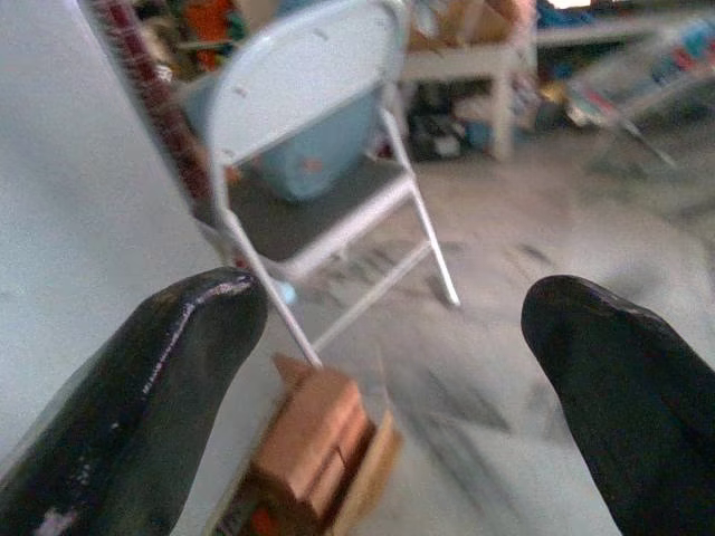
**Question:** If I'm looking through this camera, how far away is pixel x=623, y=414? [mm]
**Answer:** 73 millimeters

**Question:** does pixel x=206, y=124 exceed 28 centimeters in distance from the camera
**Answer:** Yes

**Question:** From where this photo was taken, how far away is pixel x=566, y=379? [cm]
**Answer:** 8.9 centimeters

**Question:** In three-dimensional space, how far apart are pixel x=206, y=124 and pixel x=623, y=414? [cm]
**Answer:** 61.8 centimeters

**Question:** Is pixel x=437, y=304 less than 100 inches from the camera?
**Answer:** Yes

